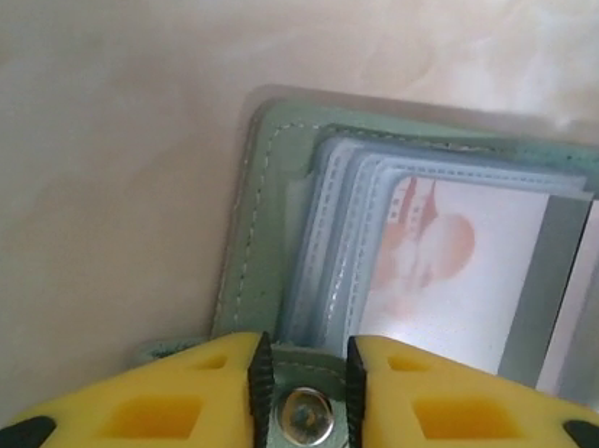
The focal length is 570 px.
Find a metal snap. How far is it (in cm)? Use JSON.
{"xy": [304, 416], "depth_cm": 9.9}
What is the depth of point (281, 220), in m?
0.09
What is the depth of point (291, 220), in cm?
9.5
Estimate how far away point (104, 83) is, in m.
0.08
